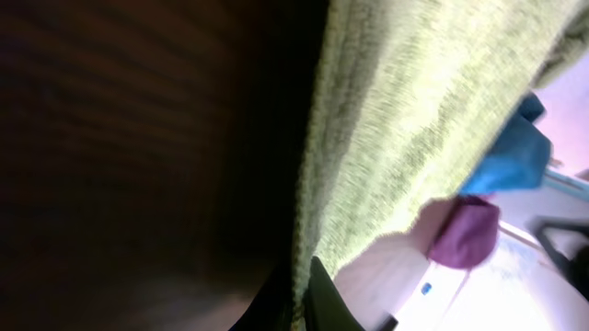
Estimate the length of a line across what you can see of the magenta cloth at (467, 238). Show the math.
Real size ≈ 13.3 cm
Endpoints: (452, 266), (487, 203)
Apparent size = √((487 - 452)² + (266 - 203)²) = 72 px
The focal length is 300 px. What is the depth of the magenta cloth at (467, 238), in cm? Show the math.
Depth = focal length × real size / apparent size = 300 × 13.3 / 72 = 55.4 cm
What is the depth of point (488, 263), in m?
3.069
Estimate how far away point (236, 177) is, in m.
0.072
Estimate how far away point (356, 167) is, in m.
0.110
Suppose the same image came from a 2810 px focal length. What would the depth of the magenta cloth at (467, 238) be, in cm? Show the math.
Depth = focal length × real size / apparent size = 2810 × 13.3 / 72 = 519.1 cm
